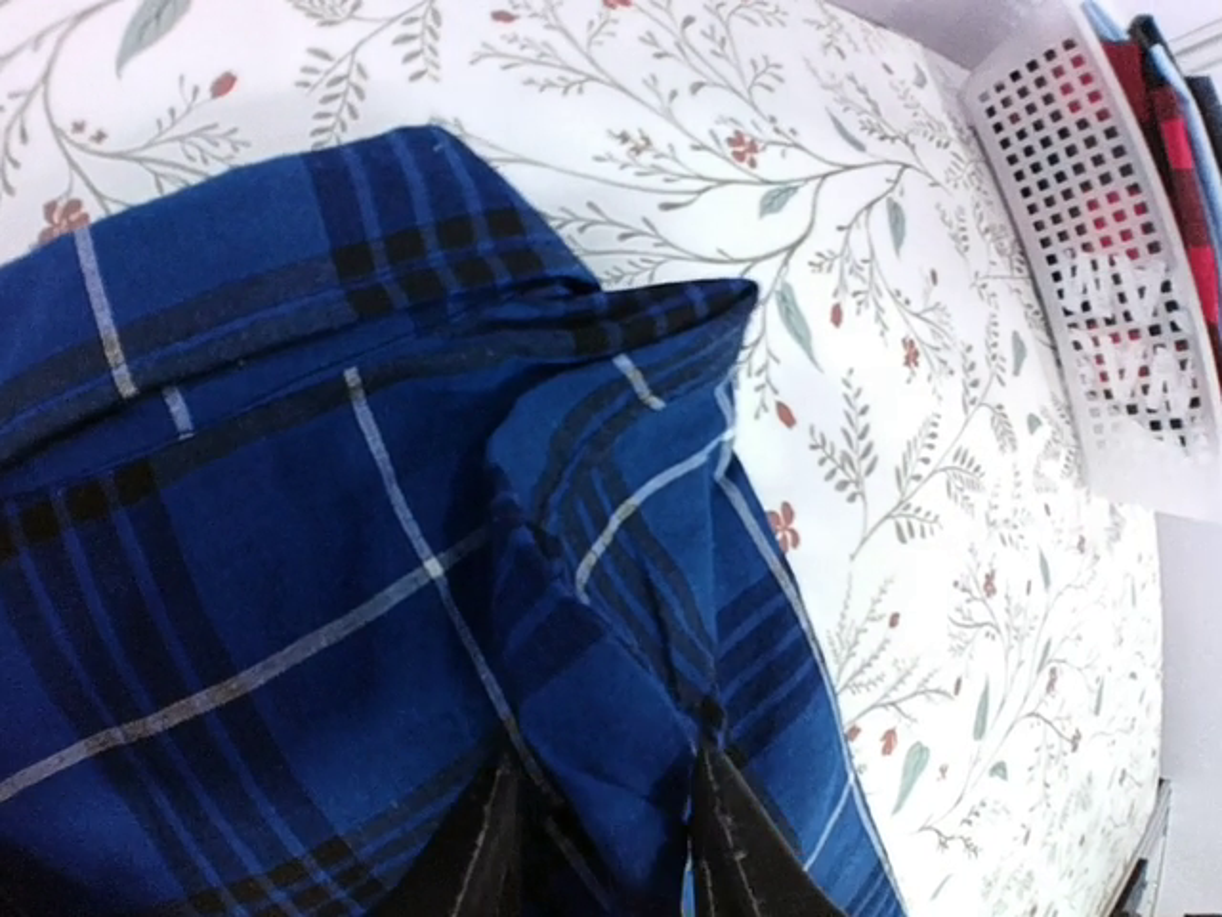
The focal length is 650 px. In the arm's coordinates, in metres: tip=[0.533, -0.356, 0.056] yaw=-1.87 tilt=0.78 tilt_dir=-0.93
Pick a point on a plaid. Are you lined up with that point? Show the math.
Plaid: pixel (379, 511)
Spot straight below the gripper: (607, 779)
Offset right in the image ≈ -0.028 m
Offset up in the image ≈ 0.044 m
Image right, in the arm's axes = (cos(yaw), sin(yaw)) = (cos(-1.87), sin(-1.87)) = (-0.295, -0.956)
Image up, in the arm's axes = (-sin(yaw), cos(yaw)) = (0.956, -0.295)
Move = offset right * image right + offset up * image up = -0.028 * (-0.295, -0.956) + 0.044 * (0.956, -0.295) = (0.050, 0.014) m
New position = tip + move = (0.533, -0.356) + (0.050, 0.014) = (0.583, -0.342) m
Length of the move = sqrt(0.050^2 + 0.014^2) = 0.052 m
Lined up (within 0.02 m)? 0.052 >= 0.02, so no
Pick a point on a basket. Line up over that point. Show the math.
Basket: pixel (1054, 123)
Spot straight below the gripper: (607, 779)
Offset right in the image ≈ 0.278 m
Offset up in the image ≈ 0.253 m
Image right, in the arm's axes = (cos(yaw), sin(yaw)) = (cos(-1.87), sin(-1.87)) = (-0.295, -0.956)
Image up, in the arm's axes = (-sin(yaw), cos(yaw)) = (0.956, -0.295)
Move = offset right * image right + offset up * image up = 0.278 * (-0.295, -0.956) + 0.253 * (0.956, -0.295) = (0.160, -0.340) m
New position = tip + move = (0.533, -0.356) + (0.160, -0.340) = (0.693, -0.696) m
Length of the move = sqrt(0.160^2 + (-0.340)^2) = 0.376 m
Lined up before the move (within 0.02 m)? 0.376 >= 0.02, so no
